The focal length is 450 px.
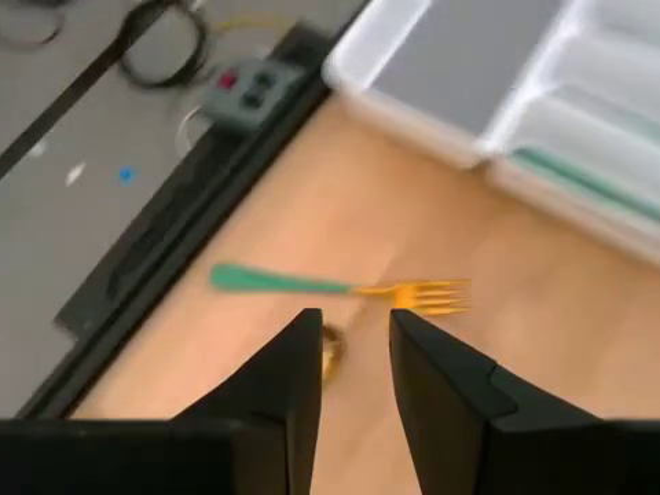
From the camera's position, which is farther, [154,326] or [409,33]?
[409,33]

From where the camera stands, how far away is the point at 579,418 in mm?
58

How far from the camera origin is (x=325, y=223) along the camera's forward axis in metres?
0.31

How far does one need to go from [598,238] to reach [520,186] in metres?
0.06

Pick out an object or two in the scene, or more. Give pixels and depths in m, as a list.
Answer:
- green-handled fork [345,286]: 0.292 m

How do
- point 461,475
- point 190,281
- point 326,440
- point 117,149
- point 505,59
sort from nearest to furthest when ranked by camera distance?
1. point 461,475
2. point 326,440
3. point 190,281
4. point 505,59
5. point 117,149

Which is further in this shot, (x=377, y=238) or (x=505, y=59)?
(x=505, y=59)

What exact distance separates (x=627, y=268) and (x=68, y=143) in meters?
1.55

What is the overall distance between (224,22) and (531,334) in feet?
5.11

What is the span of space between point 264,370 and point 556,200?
0.866 ft

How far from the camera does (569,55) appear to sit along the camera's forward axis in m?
0.31

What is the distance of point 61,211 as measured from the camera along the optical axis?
131.4 centimetres

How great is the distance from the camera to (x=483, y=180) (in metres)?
0.31

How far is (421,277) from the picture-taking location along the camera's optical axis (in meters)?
0.29

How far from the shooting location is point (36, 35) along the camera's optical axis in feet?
5.12

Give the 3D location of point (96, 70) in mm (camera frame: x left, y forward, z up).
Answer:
(787, 1482, 596)

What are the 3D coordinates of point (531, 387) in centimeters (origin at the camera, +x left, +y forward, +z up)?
(-3.0, 6.7, -2.1)

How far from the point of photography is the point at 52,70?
4.914 ft
